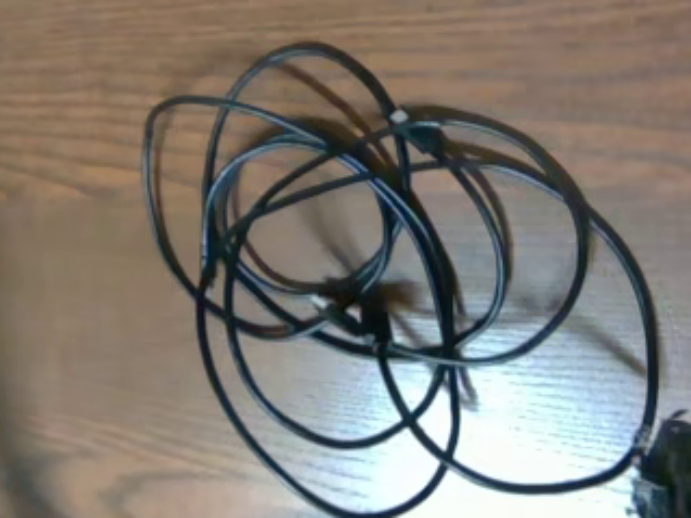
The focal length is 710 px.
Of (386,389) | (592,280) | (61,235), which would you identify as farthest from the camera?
(61,235)

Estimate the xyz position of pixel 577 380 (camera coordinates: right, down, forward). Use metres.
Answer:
(0.114, 0.060, 0.362)

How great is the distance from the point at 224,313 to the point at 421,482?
0.150m

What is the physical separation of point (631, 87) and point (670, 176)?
44 mm

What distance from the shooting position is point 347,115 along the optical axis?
381 millimetres

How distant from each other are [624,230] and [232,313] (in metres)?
0.220

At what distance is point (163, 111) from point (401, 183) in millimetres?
155

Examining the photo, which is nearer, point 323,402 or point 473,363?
point 473,363

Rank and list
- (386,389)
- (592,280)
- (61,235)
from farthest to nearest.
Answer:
(61,235) > (386,389) > (592,280)

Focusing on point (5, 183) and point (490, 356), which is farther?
point (5, 183)

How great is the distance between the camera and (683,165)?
331 millimetres

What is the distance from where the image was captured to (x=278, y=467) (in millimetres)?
429

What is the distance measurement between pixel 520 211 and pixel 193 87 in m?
0.200

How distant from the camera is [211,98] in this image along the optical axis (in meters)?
0.404

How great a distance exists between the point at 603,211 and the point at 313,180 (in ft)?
0.490

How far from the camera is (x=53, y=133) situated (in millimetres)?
452

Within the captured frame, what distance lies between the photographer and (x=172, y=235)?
0.431 m

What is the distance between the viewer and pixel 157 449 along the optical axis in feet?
1.514

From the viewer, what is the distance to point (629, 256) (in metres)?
0.343

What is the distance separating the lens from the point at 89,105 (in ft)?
1.436

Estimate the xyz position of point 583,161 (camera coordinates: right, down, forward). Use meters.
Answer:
(0.112, -0.046, 0.344)

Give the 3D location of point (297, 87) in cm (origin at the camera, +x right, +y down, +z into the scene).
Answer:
(-2.7, -9.5, 38.7)

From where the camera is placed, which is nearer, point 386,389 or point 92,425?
point 386,389
